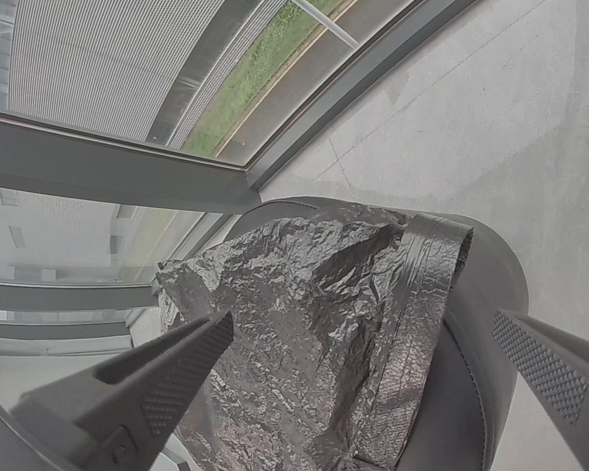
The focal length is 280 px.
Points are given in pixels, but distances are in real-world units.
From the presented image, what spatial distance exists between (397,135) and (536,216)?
14.60 inches

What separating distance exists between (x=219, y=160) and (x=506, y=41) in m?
0.911

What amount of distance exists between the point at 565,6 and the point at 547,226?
0.497 m

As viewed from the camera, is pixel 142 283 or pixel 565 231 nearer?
pixel 565 231

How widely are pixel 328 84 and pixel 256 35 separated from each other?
0.258m

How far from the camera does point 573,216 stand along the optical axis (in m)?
0.339

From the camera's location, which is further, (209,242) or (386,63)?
(209,242)

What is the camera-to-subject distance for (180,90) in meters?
0.634

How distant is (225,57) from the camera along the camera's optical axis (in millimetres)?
579

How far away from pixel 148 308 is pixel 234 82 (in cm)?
201.0

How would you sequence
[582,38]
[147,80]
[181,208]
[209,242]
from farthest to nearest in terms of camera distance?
[209,242], [181,208], [147,80], [582,38]

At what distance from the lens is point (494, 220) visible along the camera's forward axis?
1.488ft

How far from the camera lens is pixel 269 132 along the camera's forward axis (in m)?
0.869

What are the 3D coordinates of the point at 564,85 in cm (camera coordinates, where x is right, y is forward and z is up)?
(51.3, 31.4, 27.1)

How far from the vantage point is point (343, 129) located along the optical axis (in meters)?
0.730

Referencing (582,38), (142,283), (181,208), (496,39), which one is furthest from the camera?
(142,283)

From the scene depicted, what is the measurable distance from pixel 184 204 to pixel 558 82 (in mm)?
995

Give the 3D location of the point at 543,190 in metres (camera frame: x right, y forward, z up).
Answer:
(0.458, 0.377, 0.065)

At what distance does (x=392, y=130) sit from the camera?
0.616 m

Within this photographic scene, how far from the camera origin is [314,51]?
61.1 centimetres

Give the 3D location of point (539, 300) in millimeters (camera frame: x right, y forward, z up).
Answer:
(445, 394, -149)

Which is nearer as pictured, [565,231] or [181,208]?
[565,231]

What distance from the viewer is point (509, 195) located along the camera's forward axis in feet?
1.406
